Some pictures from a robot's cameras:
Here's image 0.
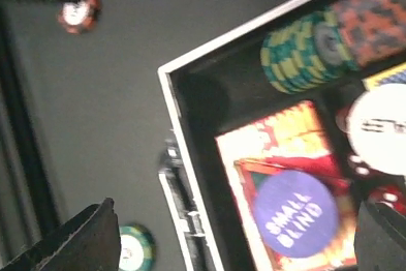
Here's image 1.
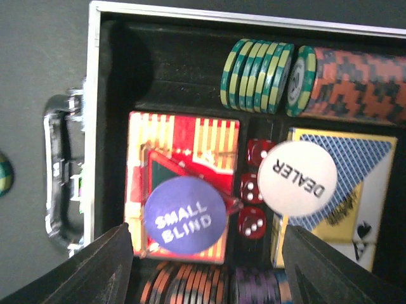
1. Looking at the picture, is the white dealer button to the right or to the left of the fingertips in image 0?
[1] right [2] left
1
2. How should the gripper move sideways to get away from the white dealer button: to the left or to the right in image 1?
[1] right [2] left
2
